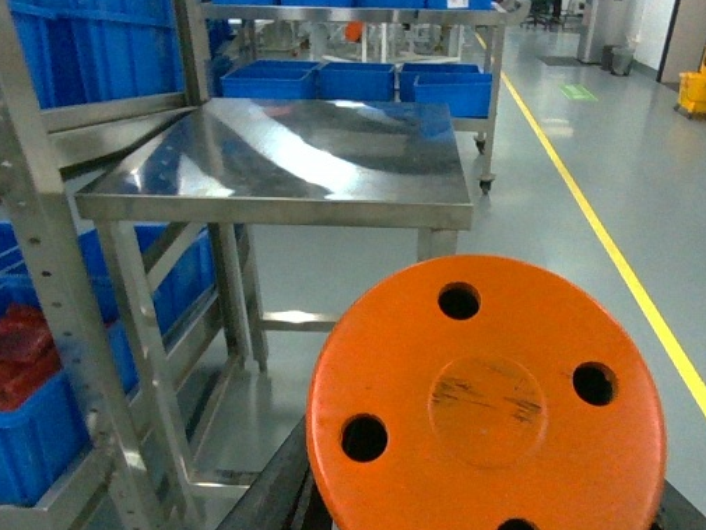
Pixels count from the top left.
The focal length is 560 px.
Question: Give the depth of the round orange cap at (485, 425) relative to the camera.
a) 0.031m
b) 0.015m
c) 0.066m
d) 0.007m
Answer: c)

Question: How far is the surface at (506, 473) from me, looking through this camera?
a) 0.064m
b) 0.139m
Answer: a)

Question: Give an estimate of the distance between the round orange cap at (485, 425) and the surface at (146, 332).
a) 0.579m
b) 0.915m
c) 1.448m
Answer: b)

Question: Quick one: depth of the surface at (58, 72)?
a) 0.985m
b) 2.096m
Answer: a)

